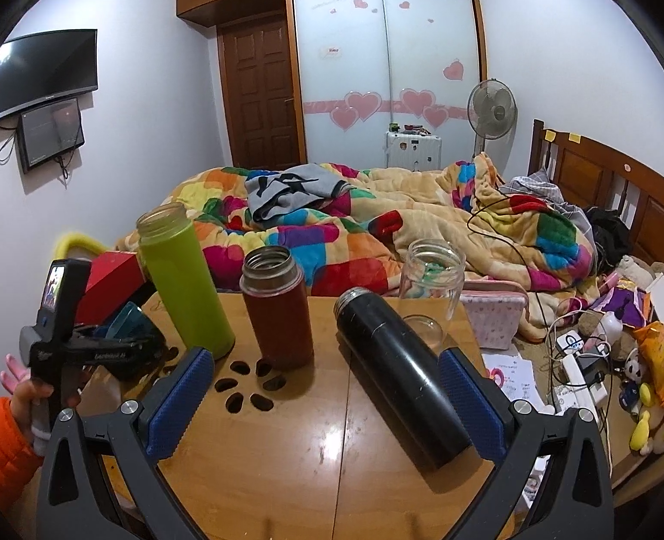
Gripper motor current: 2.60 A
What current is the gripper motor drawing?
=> The gripper motor is drawing 2.60 A.
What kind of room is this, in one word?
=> Bedroom
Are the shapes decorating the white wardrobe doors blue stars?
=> No, the shapes on the wardrobe doors are pink hearts.
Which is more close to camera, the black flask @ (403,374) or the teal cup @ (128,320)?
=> The black flask
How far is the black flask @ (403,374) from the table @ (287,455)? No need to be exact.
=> 128 mm
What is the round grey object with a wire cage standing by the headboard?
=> It is an electric fan.
